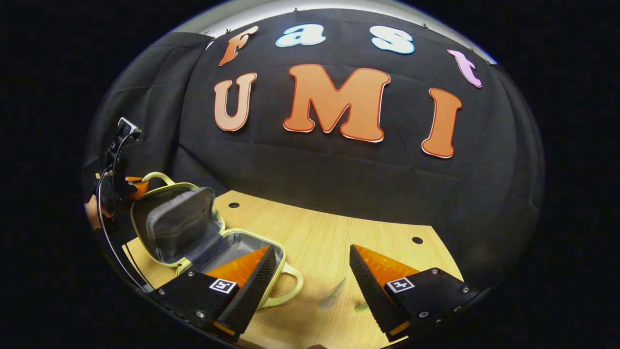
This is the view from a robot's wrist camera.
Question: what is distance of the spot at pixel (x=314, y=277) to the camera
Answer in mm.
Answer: The camera is separated from the spot at pixel (x=314, y=277) by 334 mm.

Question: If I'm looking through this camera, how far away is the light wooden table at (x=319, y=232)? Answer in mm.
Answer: The distance from the camera to the light wooden table at (x=319, y=232) is 538 mm.

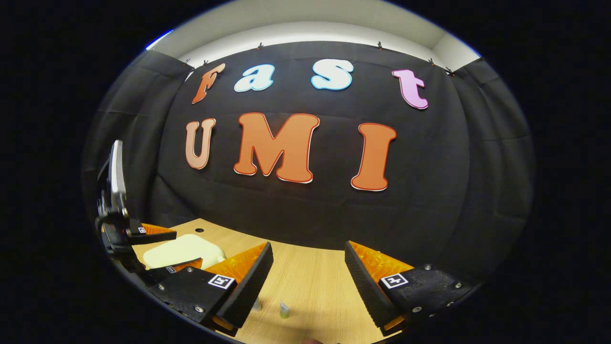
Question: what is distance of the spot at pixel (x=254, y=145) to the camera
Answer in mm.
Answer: The camera is separated from the spot at pixel (x=254, y=145) by 580 mm.

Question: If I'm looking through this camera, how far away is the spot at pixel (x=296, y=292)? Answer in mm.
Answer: The distance from the camera to the spot at pixel (x=296, y=292) is 401 mm.

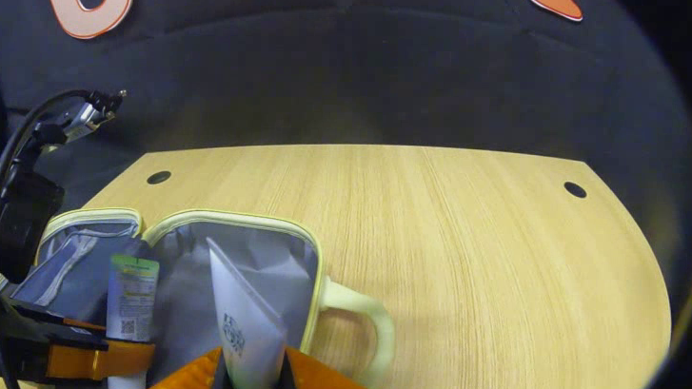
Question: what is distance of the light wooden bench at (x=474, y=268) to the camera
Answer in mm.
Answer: The camera is separated from the light wooden bench at (x=474, y=268) by 362 mm.

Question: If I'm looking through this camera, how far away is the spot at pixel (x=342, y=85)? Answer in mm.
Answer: The distance from the camera to the spot at pixel (x=342, y=85) is 545 mm.

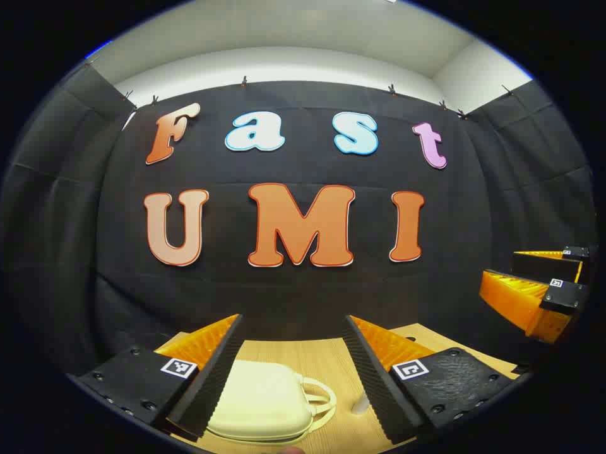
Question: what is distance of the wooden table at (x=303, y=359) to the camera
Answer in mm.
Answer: The camera is separated from the wooden table at (x=303, y=359) by 577 mm.

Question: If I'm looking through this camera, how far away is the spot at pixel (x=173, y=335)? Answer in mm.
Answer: The distance from the camera to the spot at pixel (x=173, y=335) is 642 mm.

